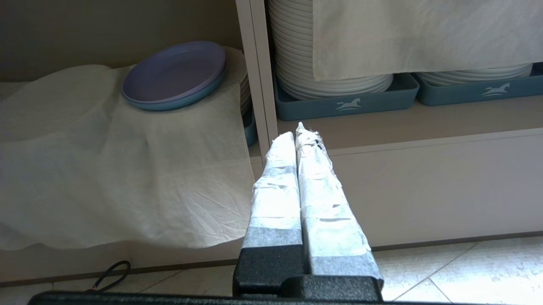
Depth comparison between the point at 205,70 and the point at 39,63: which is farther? point at 39,63
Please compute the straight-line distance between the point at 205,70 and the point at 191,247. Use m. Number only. 0.333
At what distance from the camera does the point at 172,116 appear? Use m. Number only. 0.438
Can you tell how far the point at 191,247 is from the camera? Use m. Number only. 0.522
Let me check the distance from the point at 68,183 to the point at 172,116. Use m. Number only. 0.218
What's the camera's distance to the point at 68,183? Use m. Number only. 0.463
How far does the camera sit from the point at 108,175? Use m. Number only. 0.454
